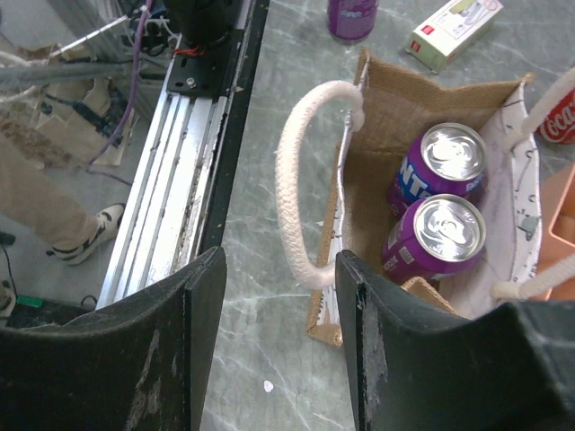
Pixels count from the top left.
<question>Guess how far the bag located at [395, 99] is from the lens. (Unit: millimeters) Leave out the unit.</question>
<answer>294</answer>
<question>Between the surface at [366, 128] and the white loop handle located at [287, 180], what's the distance in millimeters? Leave out the unit.</question>
<answer>223</answer>
<question>Is the white loop handle located at [287, 180] less than 200 millimeters away from where the picture was taken? (Y/N)</question>
<answer>Y.</answer>
<question>I need to know which of the surface at [366, 128] and the surface at [233, 141] is farther from the camera.</question>
<answer>surface at [233, 141]</answer>
<question>Which one is closer up, the surface at [231, 215] or the surface at [300, 121]?</question>
<answer>surface at [300, 121]</answer>
<question>What is the distance between the camera and the surface at [52, 321] in millimeters? Leave out the unit.</question>
<answer>788</answer>
<question>What depth does the camera see the surface at [304, 105] at in millimeters? Leave out the unit.</question>
<answer>166</answer>
<question>Roughly how far is the bag located at [395, 99] from the surface at [304, 105] in the actual scene in millimeters? Leave out the unit.</question>
<answer>157</answer>
